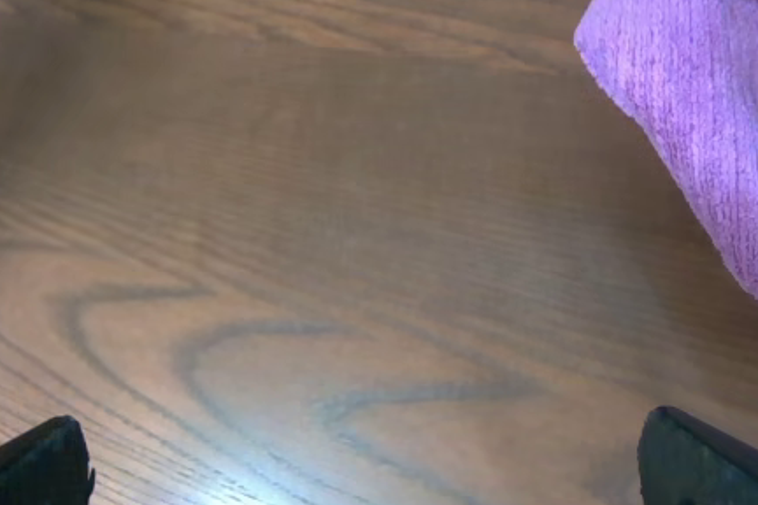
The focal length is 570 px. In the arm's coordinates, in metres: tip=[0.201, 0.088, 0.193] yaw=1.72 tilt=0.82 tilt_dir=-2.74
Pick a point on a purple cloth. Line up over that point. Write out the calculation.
Purple cloth: at (720, 49)
Where the gripper would land: (460, 460)
Error right in the picture ≈ 0.130 m
Error up in the picture ≈ 0.171 m
Picture right, in the arm's axes = (cos(yaw), sin(yaw)) = (cos(1.72), sin(1.72)) = (-0.149, 0.989)
Picture up, in the arm's axes = (-sin(yaw), cos(yaw)) = (-0.989, -0.149)
Move = error right × picture right + error up × picture up = 0.130 × (-0.149, 0.989) + 0.171 × (-0.989, -0.149) = (-0.188, 0.103) m
Goal = tip + move = (0.201, 0.088) + (-0.188, 0.103) = (0.013, 0.191) m
Length of the move = √((-0.188)² + 0.103²) = 0.214 m
Lined up to begin with (within 0.02 m)? 0.214 ≥ 0.02, so no
